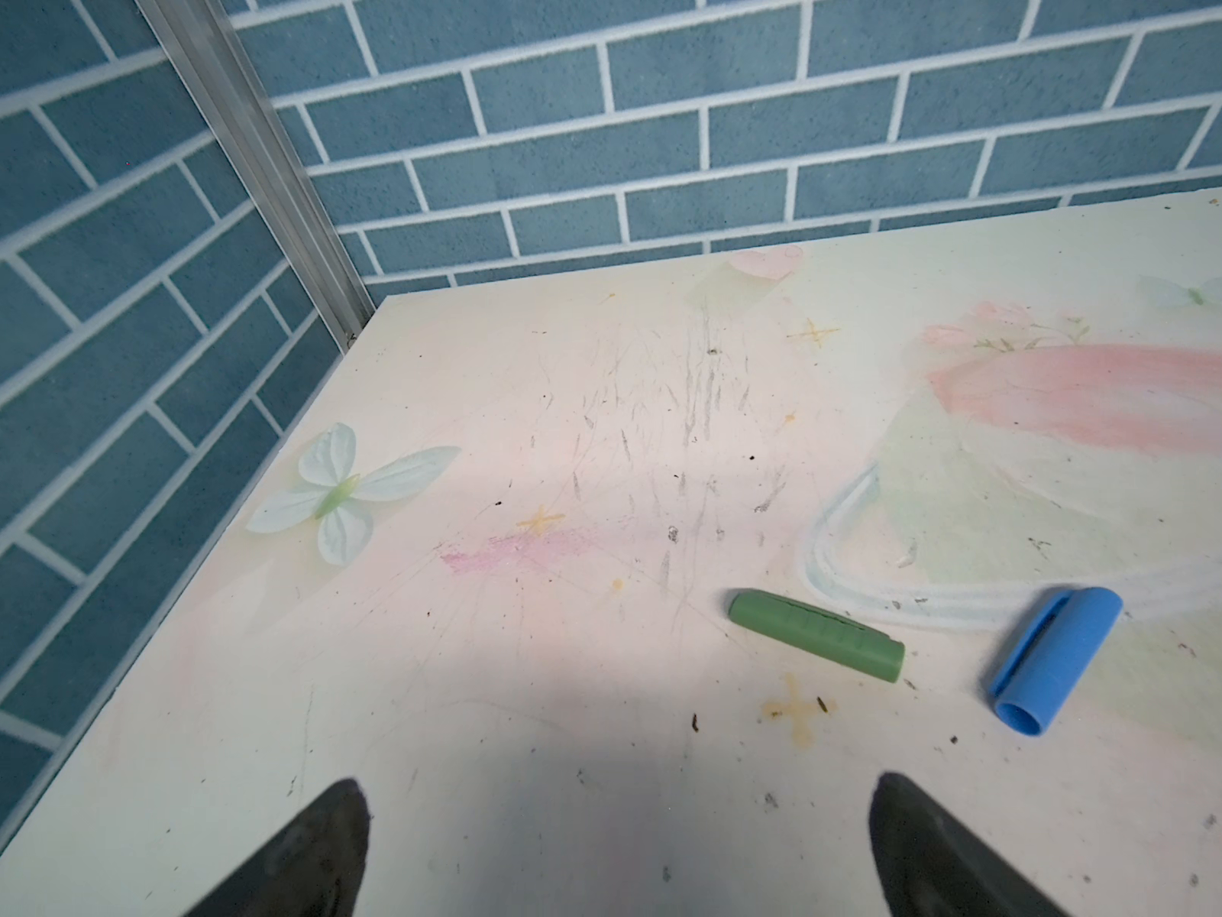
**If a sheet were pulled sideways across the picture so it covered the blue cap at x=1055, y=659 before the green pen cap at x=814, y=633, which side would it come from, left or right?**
right

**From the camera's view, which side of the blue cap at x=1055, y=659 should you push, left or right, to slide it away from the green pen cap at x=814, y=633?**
left

